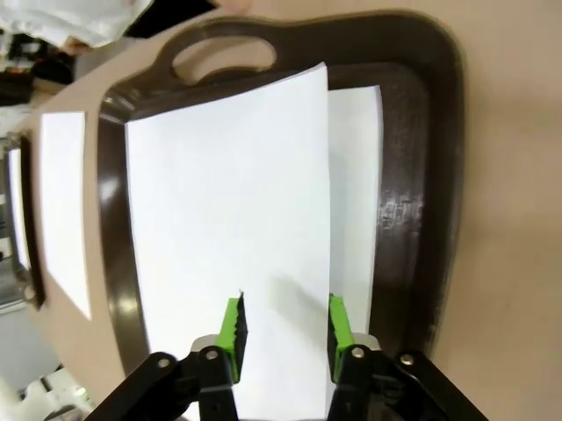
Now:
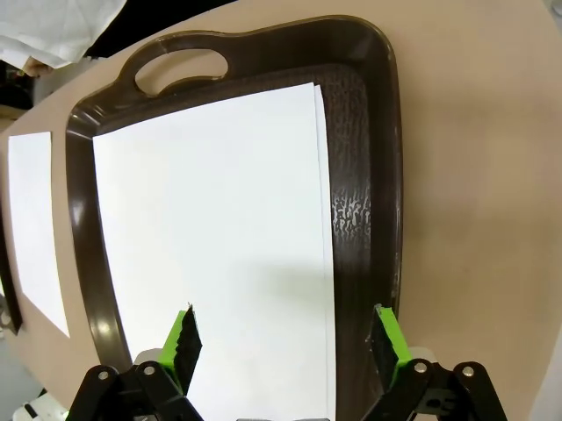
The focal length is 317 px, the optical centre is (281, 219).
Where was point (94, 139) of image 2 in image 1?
[127, 124]
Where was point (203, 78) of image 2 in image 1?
[246, 68]
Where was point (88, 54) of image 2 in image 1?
[128, 34]
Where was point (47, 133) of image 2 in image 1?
[82, 114]
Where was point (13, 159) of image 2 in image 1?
[45, 136]
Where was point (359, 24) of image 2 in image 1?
[423, 23]
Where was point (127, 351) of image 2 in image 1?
[147, 342]
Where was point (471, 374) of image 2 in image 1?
on the gripper
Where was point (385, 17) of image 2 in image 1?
[449, 18]
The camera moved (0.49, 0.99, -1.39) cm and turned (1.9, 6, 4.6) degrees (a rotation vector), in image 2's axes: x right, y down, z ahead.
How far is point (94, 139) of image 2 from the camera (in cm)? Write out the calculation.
Match in image 1: (127, 124)
Lens distortion: too large to triangulate
Depth by eye ≈ 25.4 cm
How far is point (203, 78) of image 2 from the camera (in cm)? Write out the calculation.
Match in image 1: (246, 68)
Lens distortion: too large to triangulate
Depth by eye ≈ 19.0 cm
